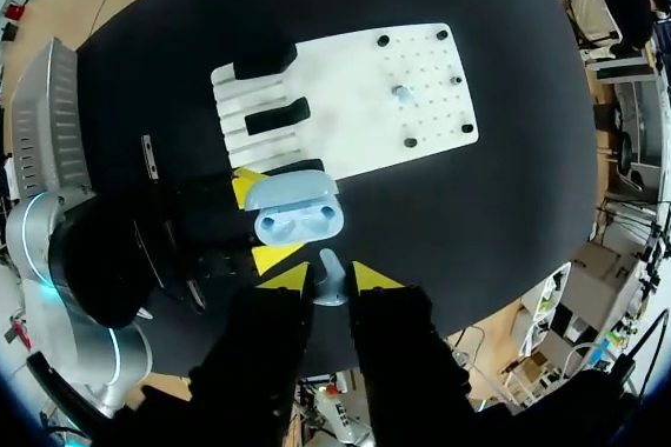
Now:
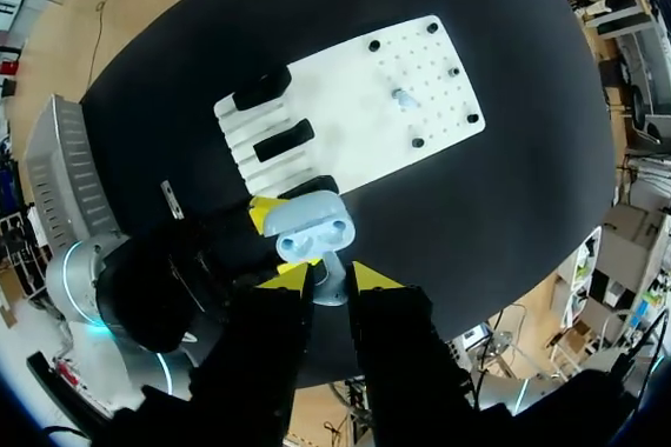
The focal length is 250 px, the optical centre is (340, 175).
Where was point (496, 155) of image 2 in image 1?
[484, 169]
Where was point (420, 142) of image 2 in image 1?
[413, 143]
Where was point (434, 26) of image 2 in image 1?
[444, 34]
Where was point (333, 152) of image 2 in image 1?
[325, 137]
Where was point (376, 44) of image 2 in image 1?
[385, 39]
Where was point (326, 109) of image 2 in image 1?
[324, 94]
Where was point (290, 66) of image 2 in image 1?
[297, 45]
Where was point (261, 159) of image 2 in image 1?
[251, 132]
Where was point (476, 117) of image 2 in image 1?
[470, 127]
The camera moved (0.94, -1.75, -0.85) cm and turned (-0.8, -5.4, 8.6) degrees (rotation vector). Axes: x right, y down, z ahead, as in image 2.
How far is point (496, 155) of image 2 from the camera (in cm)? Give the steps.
In image 1: (484, 169)
Lens distortion: too large to triangulate
Depth by eye: about 28.6 cm
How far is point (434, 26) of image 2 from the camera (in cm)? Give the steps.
In image 1: (444, 34)
Lens distortion: too large to triangulate
Depth by eye: about 24.1 cm
